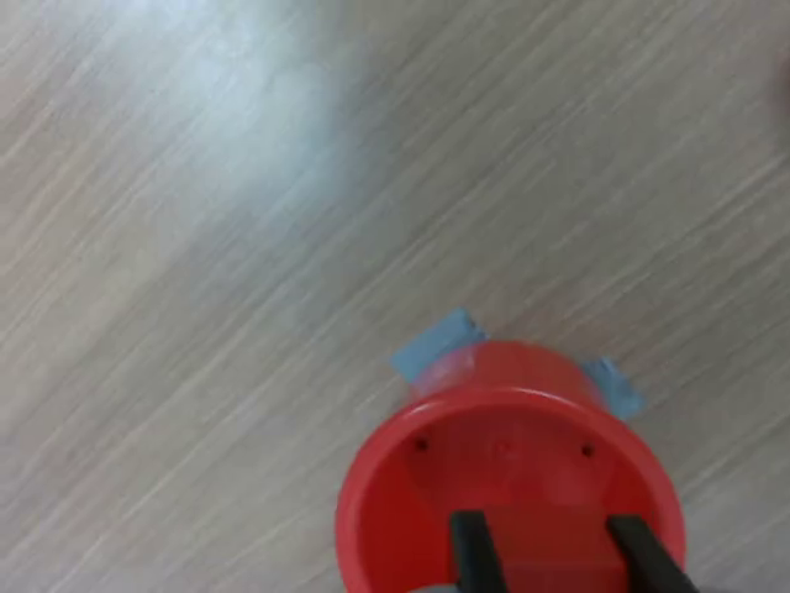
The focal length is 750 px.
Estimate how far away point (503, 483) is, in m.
0.279
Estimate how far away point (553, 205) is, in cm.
25.9
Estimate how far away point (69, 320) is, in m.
0.294
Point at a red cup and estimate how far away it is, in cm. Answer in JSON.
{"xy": [372, 482], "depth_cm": 21.6}
